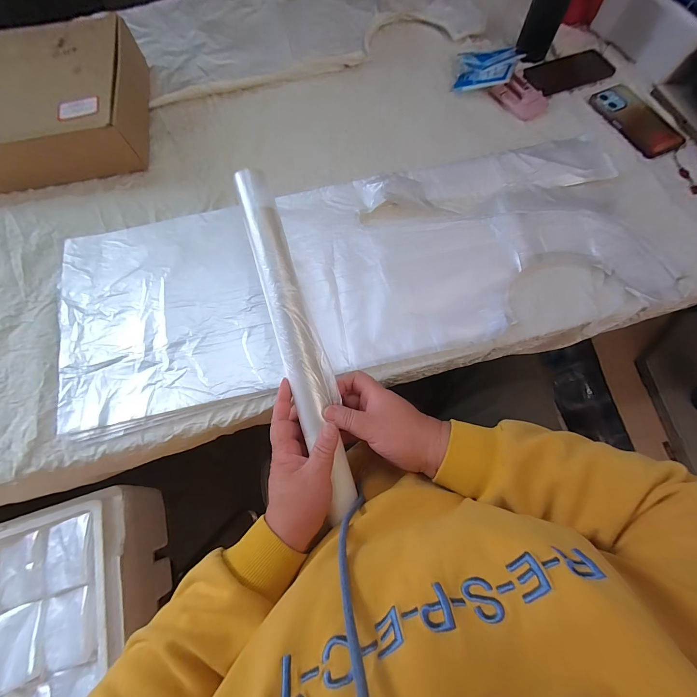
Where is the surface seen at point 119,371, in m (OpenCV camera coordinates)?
(-0.303, 0.031, 0.417)

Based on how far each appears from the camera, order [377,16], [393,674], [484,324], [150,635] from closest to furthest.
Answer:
1. [393,674]
2. [150,635]
3. [484,324]
4. [377,16]

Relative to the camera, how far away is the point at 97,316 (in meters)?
0.44

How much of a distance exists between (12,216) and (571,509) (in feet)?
2.75

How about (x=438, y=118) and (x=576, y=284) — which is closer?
(x=576, y=284)

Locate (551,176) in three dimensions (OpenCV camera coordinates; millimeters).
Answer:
(322, -272, 499)

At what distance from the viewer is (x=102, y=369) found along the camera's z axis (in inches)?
16.54

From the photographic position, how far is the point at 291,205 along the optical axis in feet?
1.62

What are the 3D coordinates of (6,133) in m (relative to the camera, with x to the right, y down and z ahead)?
(-0.476, -0.299, 0.437)

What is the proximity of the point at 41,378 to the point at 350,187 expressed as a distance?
51.6 cm

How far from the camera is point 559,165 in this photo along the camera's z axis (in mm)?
503

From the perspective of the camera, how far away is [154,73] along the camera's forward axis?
57.9 centimetres

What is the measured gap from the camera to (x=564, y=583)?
0.17m

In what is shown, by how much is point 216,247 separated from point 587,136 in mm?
635

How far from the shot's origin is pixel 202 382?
412 millimetres

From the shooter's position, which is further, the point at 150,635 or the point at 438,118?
the point at 438,118

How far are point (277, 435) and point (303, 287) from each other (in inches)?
8.55

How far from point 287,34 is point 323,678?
2.937ft

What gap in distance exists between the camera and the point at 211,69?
1.872 ft

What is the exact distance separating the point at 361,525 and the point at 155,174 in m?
0.62

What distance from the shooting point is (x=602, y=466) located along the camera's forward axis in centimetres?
27.1

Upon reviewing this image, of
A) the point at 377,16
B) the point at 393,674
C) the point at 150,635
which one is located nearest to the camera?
the point at 393,674

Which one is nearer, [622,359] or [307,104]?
[307,104]
